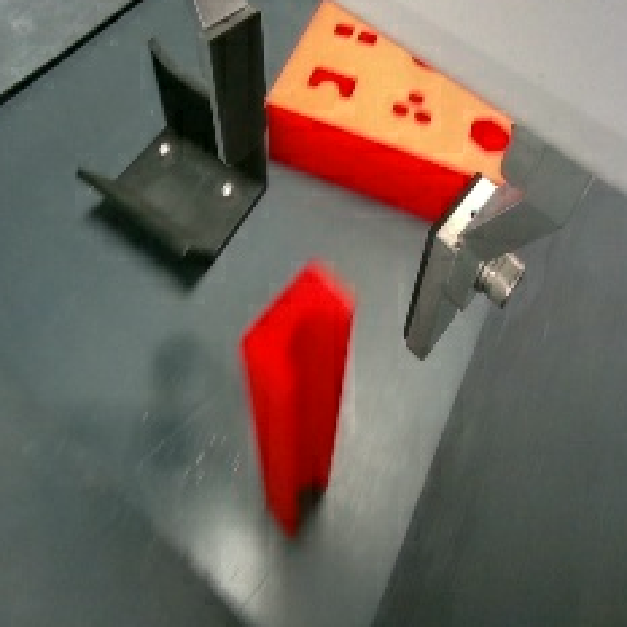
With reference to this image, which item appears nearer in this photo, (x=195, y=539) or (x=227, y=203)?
(x=195, y=539)

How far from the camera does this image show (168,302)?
1.088ft

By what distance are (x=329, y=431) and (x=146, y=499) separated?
132mm

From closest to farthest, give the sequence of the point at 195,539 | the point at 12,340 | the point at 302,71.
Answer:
the point at 195,539 < the point at 12,340 < the point at 302,71

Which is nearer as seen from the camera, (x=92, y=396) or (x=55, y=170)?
(x=92, y=396)

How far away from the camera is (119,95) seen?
44.2cm

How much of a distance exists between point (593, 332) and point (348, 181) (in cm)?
21.5

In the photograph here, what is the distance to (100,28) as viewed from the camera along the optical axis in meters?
0.493

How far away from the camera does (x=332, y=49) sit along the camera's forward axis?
0.402 m

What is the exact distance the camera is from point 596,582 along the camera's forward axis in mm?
177

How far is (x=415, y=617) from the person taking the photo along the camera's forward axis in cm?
22.1

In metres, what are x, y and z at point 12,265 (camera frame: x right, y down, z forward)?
(-0.252, -0.030, 0.342)

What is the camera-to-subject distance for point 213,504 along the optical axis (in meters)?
0.268

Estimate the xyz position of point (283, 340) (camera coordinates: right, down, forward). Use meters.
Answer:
(-0.010, 0.007, 0.146)

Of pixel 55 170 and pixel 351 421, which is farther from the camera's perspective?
pixel 55 170

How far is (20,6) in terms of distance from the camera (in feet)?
1.446

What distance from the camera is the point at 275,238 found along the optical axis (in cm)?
36.3

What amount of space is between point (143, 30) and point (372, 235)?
1.162 feet

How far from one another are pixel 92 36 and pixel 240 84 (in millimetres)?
453

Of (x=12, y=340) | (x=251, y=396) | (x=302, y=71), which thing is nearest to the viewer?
(x=251, y=396)

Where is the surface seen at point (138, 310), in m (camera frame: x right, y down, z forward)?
(-0.138, -0.002, 0.327)

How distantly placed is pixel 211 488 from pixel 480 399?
0.182 meters

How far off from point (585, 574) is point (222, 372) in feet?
0.748
